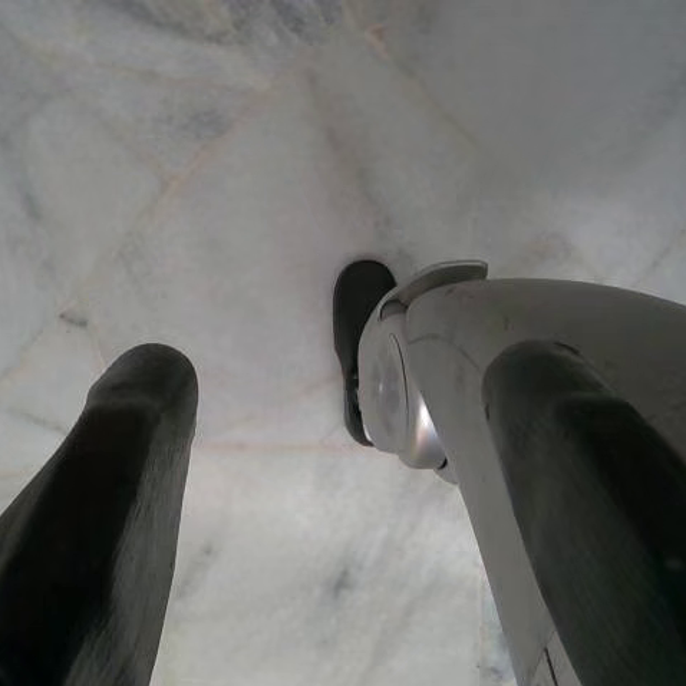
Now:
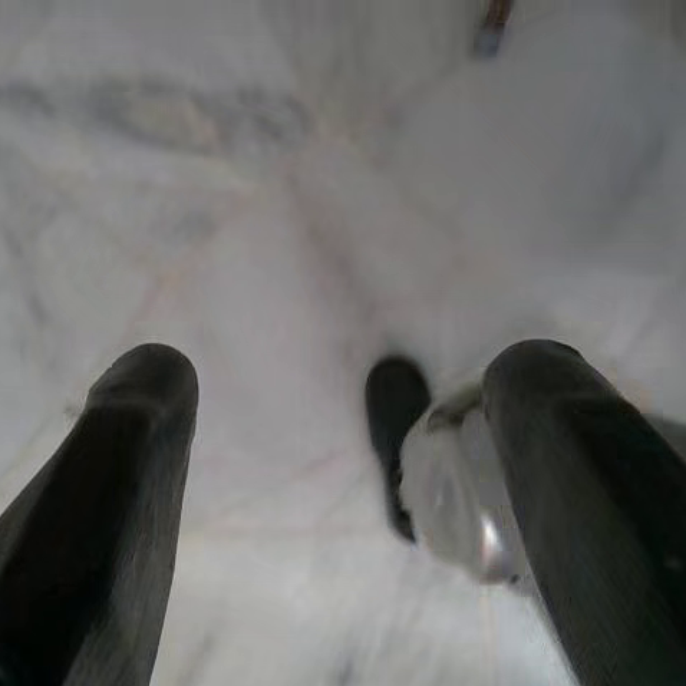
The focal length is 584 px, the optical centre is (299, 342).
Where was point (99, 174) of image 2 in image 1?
[98, 57]
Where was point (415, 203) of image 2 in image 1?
[441, 110]
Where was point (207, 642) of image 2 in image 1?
[206, 549]
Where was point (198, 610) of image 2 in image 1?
[198, 520]
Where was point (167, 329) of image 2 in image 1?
[170, 233]
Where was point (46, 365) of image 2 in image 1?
[40, 268]
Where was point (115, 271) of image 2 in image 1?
[115, 169]
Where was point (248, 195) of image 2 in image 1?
[263, 91]
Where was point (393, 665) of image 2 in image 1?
[388, 573]
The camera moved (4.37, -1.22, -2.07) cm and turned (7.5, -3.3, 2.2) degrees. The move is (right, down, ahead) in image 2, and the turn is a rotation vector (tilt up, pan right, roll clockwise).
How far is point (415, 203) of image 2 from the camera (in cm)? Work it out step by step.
Same point in image 1: (441, 110)
Lens distortion: small
Without the rotation = (441, 110) rotated by (-7.5, 3.3, -2.2) degrees = (463, 186)
Shift in x = 463 − 415 = 48 px
Pixels from centre = 463 − 299 = 164 px
Depth = (focal length × move right − pixels from centre × move ahead) / shift = (584 × 4.37 − 164 × (-2.07)) / 48 = (2552.08 − (-339.48)) / 48 = 2891.56 / 48 = 60.2 cm
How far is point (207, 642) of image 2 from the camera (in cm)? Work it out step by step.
Same point in image 1: (206, 549)
Lens distortion: small
Without the rotation = (206, 549) rotated by (-7.5, 3.3, -2.2) degrees = (246, 641)
Shift in x = 246 − 207 = 39 px
Pixels from centre = 246 − 299 = -53 px
Depth = (focal length × move right − pixels from centre × move ahead) / shift = (584 × 4.37 − (-53) × (-2.07)) / 39 = (2552.08 − 109.71) / 39 = 2442.37 / 39 = 62.6 cm
